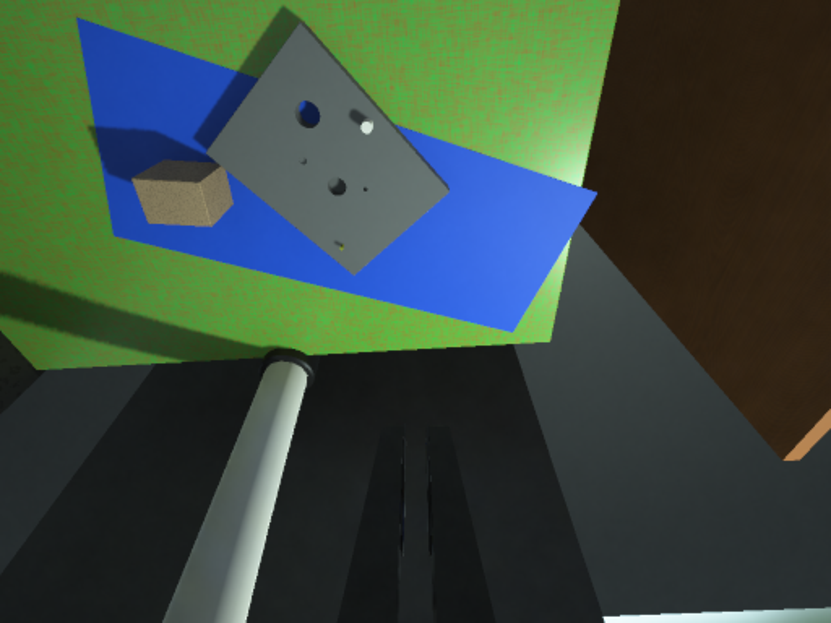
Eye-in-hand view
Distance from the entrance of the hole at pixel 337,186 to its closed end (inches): 0.5
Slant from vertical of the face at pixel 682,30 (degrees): 0
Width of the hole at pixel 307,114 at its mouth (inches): 1.0
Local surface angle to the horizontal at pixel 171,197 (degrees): 0
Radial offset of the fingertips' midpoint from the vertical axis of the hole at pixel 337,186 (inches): 3.7
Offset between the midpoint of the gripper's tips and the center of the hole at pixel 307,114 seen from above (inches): 4.4
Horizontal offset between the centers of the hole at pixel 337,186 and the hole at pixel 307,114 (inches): 3.1
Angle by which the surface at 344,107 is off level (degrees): 0
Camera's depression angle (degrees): 53
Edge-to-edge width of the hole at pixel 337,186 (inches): 0.8
